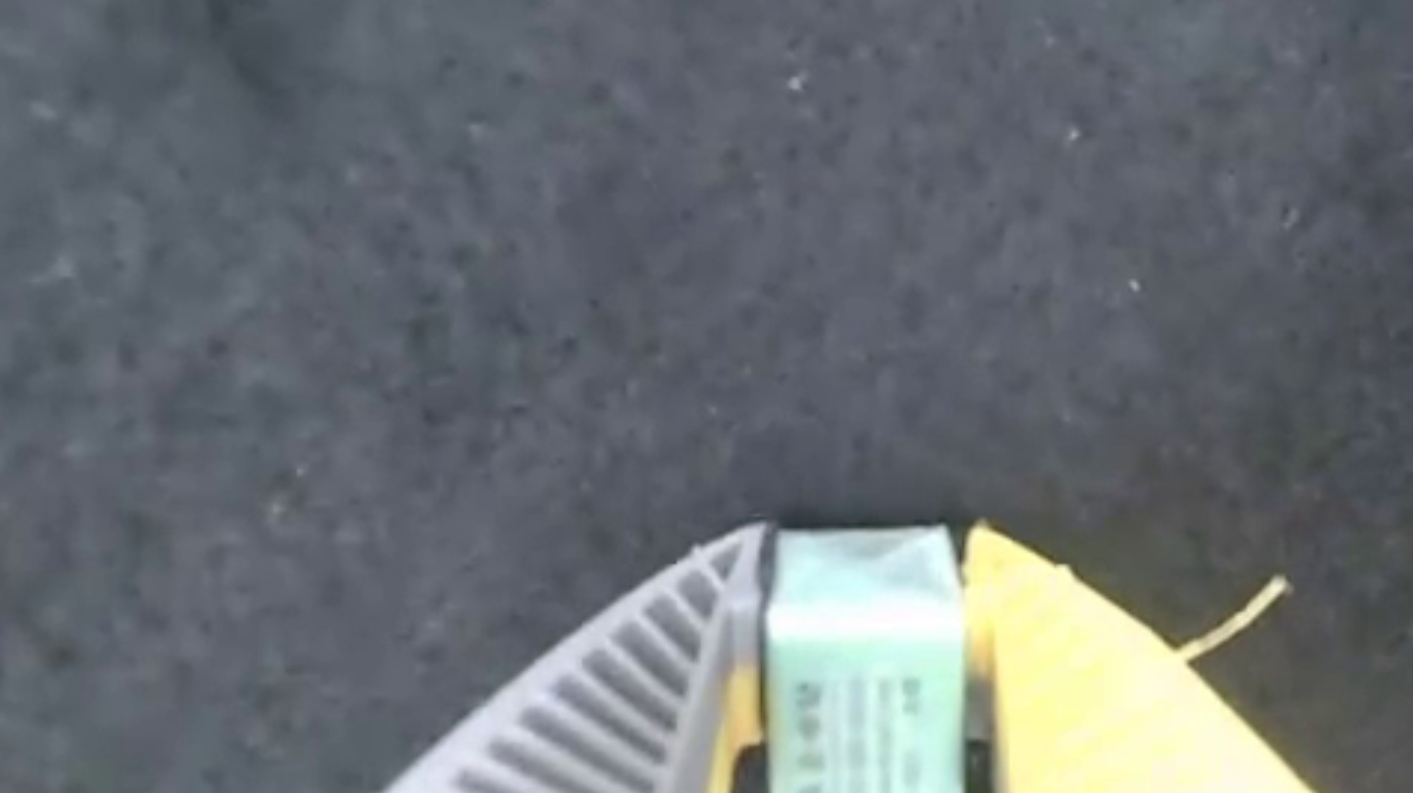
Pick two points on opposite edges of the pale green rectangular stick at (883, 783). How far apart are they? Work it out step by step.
Real span ≈ 1.8 cm
Edge pixels: (768, 788), (964, 781)
Apparent span = √((964 − 768)² + (788 − 781)²) = 196 px
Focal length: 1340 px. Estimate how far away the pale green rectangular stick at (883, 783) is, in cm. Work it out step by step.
Depth = focal length × real span / apparent span = 1340 × 1.8 / 196 = 12.3 cm
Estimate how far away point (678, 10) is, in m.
0.14
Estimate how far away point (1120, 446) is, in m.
0.15
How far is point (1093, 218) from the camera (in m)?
0.15
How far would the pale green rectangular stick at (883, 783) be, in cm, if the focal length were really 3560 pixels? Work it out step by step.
Depth = focal length × real span / apparent span = 3560 × 1.8 / 196 = 32.7 cm
